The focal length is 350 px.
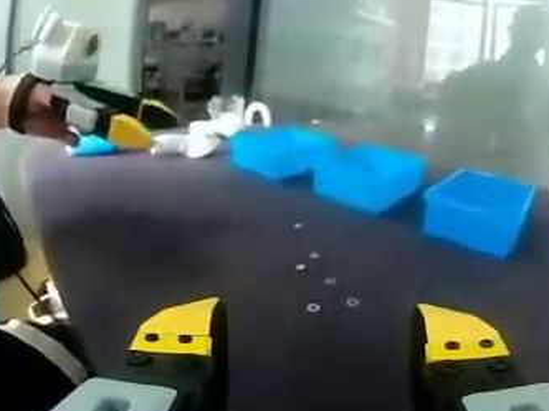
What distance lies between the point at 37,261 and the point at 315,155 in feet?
1.493

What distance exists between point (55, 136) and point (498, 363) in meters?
0.434

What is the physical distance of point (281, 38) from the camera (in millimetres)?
919

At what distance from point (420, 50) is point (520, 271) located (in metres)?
0.544

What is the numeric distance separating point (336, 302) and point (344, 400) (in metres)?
0.099

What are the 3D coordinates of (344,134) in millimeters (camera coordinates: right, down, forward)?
(176, -178, 857)

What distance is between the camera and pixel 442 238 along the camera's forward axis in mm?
373

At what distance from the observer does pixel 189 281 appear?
292 mm

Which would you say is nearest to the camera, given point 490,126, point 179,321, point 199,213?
point 179,321

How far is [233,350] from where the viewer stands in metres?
0.223

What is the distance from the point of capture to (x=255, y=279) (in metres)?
0.302

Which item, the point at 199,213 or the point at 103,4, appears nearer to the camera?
the point at 199,213

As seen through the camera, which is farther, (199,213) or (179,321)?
(199,213)

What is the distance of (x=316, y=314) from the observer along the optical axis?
261 millimetres

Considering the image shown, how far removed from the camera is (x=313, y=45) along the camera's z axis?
2.785 feet

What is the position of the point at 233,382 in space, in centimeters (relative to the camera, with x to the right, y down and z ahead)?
(-2.8, 11.0, 19.7)

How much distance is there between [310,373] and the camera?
0.205m

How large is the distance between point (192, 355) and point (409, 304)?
231mm

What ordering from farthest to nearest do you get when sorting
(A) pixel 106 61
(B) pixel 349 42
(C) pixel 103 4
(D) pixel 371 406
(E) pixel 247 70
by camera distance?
1. (A) pixel 106 61
2. (C) pixel 103 4
3. (E) pixel 247 70
4. (B) pixel 349 42
5. (D) pixel 371 406

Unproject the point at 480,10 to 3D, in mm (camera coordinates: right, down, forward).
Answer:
(404, -378, 528)

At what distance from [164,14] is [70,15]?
1.638 feet

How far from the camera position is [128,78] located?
5.410 ft

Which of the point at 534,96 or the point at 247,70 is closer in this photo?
the point at 534,96
